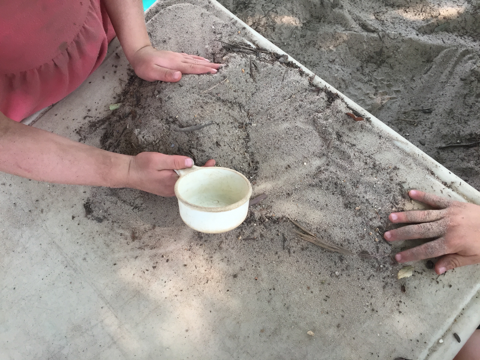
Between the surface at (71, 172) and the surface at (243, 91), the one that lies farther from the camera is the surface at (243, 91).
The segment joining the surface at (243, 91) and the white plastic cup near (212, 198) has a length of 200 mm.
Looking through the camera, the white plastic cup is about 608 mm away.
